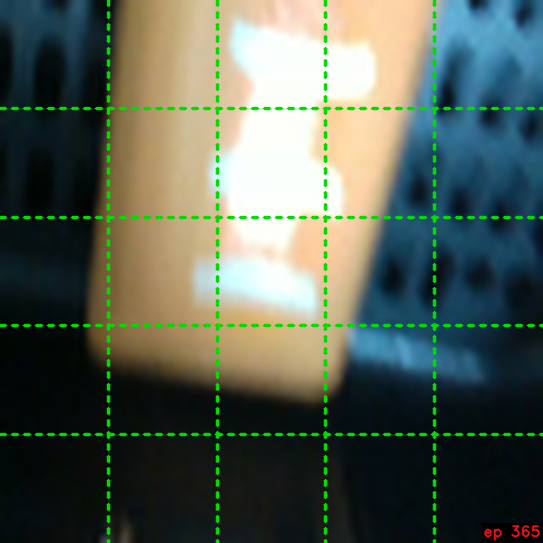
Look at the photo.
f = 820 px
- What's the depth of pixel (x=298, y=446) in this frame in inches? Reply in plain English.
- Pixel (x=298, y=446) sits about 8.1 inches away.
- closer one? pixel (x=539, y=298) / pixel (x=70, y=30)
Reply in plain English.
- Should be pixel (x=70, y=30).
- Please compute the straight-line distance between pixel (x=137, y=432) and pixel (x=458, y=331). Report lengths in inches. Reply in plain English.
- Estimated: 3.3 inches.
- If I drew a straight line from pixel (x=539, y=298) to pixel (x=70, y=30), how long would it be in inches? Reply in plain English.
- Around 4.9 inches.
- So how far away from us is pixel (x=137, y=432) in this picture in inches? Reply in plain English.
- Approximately 7.7 inches.
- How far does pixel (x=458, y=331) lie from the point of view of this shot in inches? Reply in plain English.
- The depth is 8.5 inches.
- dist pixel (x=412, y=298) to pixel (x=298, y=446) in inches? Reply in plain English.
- It's about 1.5 inches.
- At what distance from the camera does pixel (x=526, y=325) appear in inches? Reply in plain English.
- Roughly 8.5 inches.
